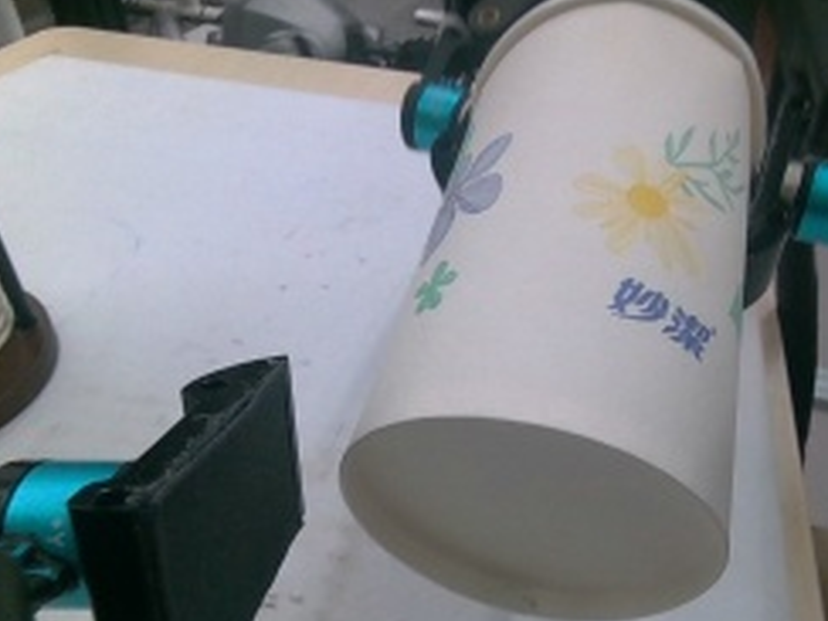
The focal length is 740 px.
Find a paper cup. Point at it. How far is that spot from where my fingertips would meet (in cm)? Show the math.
Where the fingertips would meet: pixel (572, 442), depth ≈ 11.4 cm
Paper cup: pixel (537, 469), depth ≈ 9.9 cm
Ahead = object depth - fingertip depth = 9.9 - 11.4 = -1.5 cm
Right of the fingertips ≈ -0.6 cm
Down from the fingertips ≈ 0.3 cm
Straight-line distance = √(ahead² + right² + down²) = √((-1.5)² + (-0.6)² + 0.3²) = 1.6 cm
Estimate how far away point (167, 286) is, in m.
0.34
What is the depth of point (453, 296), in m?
0.11
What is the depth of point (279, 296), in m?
0.34
